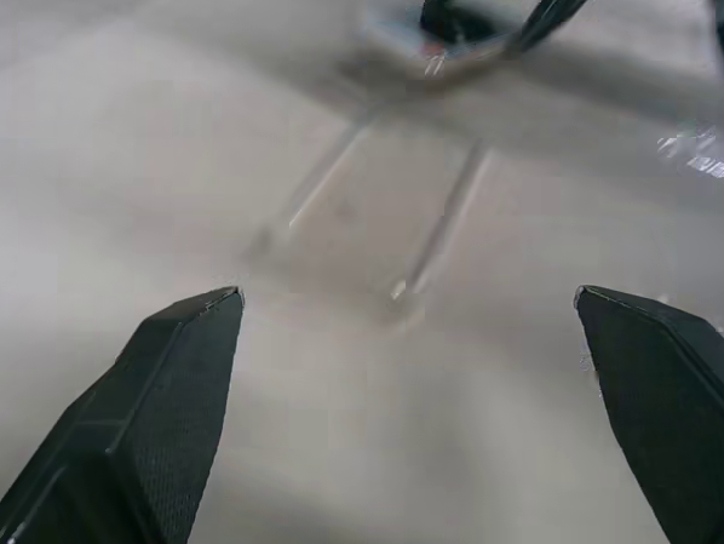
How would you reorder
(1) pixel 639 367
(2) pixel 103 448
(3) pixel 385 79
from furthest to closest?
(3) pixel 385 79 → (1) pixel 639 367 → (2) pixel 103 448

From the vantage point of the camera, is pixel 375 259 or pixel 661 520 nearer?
pixel 661 520

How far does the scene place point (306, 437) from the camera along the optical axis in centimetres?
11.8

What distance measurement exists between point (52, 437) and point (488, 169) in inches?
7.78

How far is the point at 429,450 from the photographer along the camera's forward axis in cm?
12.2

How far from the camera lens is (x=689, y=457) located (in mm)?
64

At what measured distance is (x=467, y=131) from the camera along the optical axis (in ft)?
0.763

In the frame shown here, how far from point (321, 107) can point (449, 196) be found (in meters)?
0.081

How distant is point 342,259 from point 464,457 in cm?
7.9

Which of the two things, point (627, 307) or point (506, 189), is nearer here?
point (627, 307)

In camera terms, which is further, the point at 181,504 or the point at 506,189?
the point at 506,189

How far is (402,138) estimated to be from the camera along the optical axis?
22.2 cm

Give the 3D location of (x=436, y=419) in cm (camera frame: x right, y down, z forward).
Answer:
(2.0, 4.0, 12.9)

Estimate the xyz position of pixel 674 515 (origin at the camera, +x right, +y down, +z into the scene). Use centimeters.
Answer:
(4.5, 3.5, 6.7)

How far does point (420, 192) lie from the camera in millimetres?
200

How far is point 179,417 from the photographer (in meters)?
0.068

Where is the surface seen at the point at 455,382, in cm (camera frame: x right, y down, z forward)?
(2.7, 3.2, 13.7)

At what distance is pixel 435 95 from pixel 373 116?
41 mm

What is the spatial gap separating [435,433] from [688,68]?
0.315 meters

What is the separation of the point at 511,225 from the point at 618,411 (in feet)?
0.386

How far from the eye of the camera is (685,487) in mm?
65

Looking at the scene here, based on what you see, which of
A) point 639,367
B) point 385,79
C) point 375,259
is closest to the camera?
point 639,367

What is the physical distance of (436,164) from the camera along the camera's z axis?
0.213 meters
